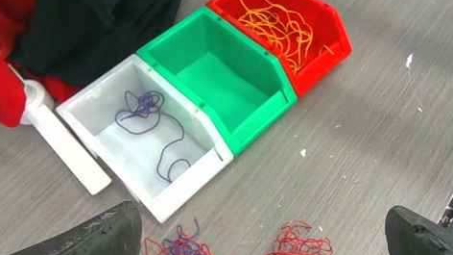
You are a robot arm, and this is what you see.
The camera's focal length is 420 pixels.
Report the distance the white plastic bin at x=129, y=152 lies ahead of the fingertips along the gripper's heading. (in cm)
Around 28.0 centimetres forward.
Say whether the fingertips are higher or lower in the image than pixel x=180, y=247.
In the image, the fingertips appear higher than pixel x=180, y=247.
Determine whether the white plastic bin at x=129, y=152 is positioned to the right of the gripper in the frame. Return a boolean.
false
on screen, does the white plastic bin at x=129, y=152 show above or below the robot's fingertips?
In the image, the white plastic bin at x=129, y=152 is above the robot's fingertips.
